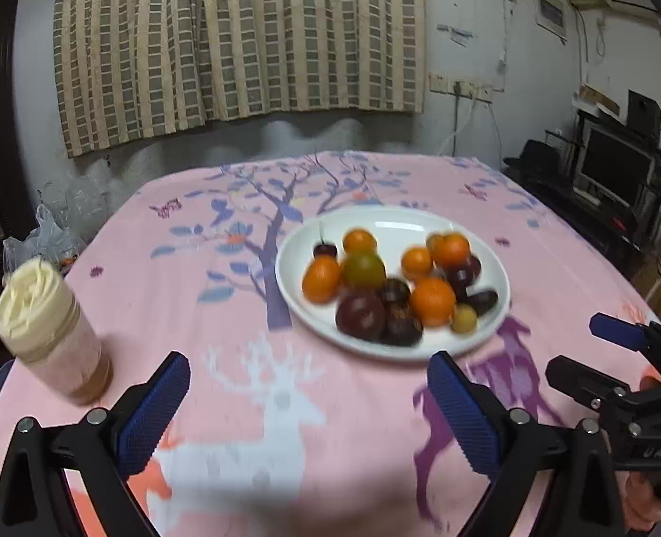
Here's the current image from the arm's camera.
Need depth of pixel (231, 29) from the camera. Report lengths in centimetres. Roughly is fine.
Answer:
about 65 cm
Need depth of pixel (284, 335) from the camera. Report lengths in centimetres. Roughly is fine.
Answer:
about 26 cm
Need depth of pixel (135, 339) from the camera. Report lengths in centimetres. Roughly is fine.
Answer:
about 24 cm
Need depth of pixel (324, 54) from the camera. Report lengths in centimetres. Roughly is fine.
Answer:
about 82 cm
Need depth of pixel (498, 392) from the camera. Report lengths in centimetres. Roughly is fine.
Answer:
about 21 cm
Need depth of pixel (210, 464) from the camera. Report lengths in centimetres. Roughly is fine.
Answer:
about 16 cm
